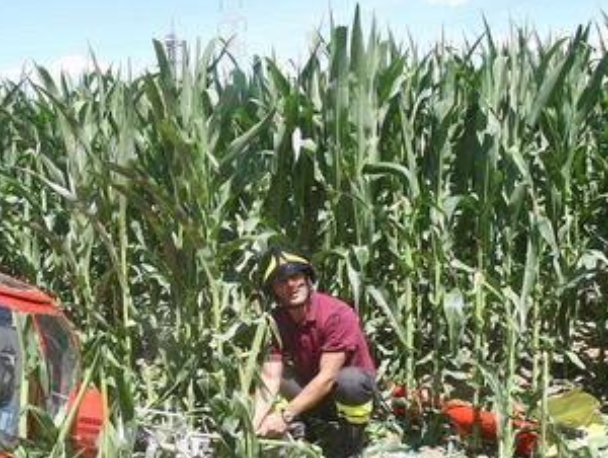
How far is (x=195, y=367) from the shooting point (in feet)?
13.7

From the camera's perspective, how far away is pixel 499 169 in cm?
487

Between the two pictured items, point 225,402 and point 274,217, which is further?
point 274,217

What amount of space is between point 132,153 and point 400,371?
200cm

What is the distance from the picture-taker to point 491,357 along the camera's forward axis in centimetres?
566

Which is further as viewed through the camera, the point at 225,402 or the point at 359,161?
the point at 359,161

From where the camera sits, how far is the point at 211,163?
4.30 m

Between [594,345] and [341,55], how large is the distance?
7.41 feet

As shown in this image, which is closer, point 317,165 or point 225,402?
point 225,402

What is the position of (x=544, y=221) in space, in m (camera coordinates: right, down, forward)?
(1.15, -0.03, 4.63)

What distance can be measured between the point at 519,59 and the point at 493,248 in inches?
38.6

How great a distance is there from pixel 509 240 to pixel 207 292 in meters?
1.59

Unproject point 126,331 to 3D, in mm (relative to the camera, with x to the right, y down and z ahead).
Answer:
(-828, 477, 4250)

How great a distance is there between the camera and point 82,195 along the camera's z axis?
4344 millimetres

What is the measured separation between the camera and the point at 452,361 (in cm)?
504

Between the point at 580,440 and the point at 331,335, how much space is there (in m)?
1.28

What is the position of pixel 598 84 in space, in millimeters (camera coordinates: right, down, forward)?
(1485, -723, 4960)

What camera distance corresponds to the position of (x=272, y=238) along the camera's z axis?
4.47 m

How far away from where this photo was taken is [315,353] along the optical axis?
4.56 m

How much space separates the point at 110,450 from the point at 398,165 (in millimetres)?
2302

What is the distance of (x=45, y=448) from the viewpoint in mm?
2939
